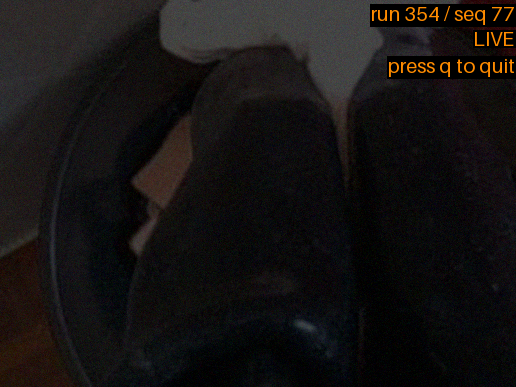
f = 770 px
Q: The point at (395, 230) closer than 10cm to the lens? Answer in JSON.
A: {"estimate": true}
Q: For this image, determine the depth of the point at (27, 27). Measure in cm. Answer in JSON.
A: {"estimate_cm": 35.3}
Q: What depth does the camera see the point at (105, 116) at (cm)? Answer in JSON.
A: {"estimate_cm": 43.6}
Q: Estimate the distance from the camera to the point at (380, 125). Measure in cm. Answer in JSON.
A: {"estimate_cm": 7.1}
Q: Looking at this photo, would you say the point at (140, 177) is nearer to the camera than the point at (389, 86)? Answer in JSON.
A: {"estimate": false}
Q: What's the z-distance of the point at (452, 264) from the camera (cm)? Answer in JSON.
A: {"estimate_cm": 5.8}
